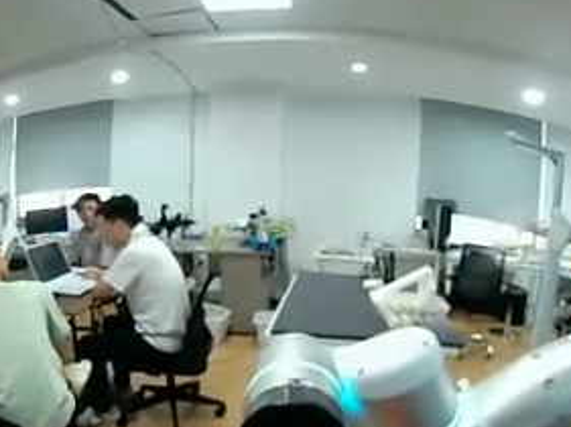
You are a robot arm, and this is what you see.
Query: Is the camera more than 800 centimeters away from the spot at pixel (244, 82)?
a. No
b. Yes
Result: a
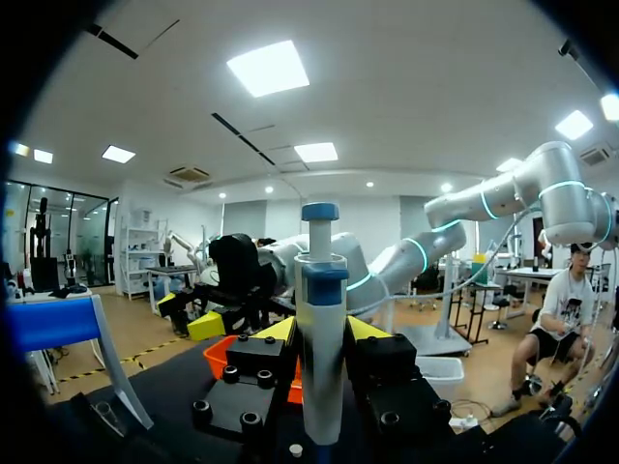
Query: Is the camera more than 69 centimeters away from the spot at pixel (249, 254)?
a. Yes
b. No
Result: b
